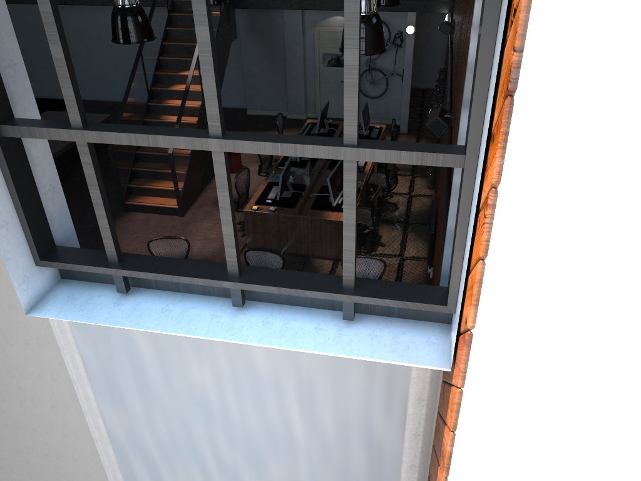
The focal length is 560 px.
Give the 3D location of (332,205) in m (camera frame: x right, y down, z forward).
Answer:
(0.19, -0.57, 9.01)

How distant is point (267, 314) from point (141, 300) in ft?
2.45

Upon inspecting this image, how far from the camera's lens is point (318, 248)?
29.5 ft

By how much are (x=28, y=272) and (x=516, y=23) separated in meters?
2.77

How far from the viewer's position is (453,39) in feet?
29.2

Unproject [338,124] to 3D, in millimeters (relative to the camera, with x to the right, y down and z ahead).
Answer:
(399, -2510, 12000)

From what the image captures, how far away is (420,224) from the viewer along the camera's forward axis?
9890mm

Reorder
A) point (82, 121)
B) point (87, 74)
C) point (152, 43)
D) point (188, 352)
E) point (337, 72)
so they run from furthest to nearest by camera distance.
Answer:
point (87, 74)
point (337, 72)
point (152, 43)
point (188, 352)
point (82, 121)

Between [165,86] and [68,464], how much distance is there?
25.9ft

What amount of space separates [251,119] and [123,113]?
15.6 ft

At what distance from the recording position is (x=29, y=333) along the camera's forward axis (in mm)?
4128

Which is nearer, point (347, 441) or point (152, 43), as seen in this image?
point (347, 441)

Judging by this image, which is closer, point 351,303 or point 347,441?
point 351,303

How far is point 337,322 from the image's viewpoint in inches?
119

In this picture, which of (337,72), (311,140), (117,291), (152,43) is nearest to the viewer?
(311,140)

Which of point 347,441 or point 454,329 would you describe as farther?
point 347,441

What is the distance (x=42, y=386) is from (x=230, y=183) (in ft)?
9.52

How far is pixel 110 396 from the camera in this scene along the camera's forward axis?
14.3 feet

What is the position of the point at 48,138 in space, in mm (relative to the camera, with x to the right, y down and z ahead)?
(-1322, -494, 2698)

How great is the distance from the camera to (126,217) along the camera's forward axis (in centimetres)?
1027

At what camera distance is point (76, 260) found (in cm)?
312

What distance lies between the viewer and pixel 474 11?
2.36 metres

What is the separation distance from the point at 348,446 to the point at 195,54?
27.0ft
